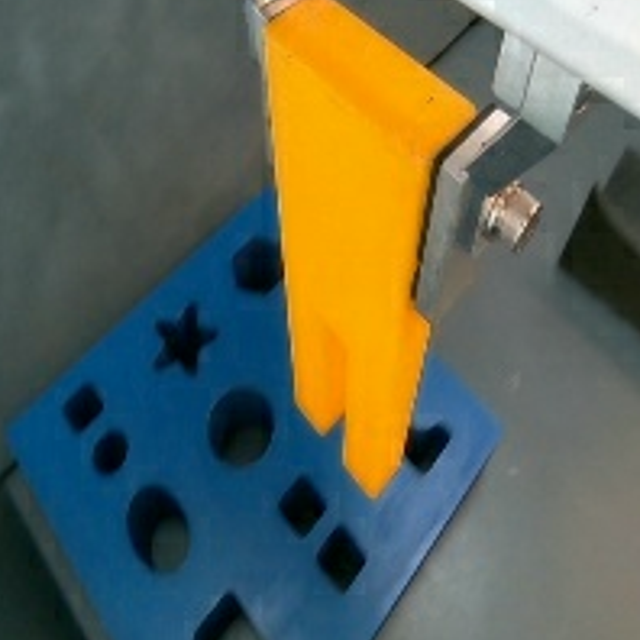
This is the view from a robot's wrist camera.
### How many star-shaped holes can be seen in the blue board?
Just one

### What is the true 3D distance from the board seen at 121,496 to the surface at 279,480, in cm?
9.6

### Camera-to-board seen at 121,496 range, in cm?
30.9

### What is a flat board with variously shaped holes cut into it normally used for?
It is normally used for fitting matching shaped pieces into the holes, as in a shape-sorting or insertion task.

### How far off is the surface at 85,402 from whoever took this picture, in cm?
34.8

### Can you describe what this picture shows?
A two-pronged orange piece is held by metal gripper parts above a blue board with holes of different shapes, on a grey surface.

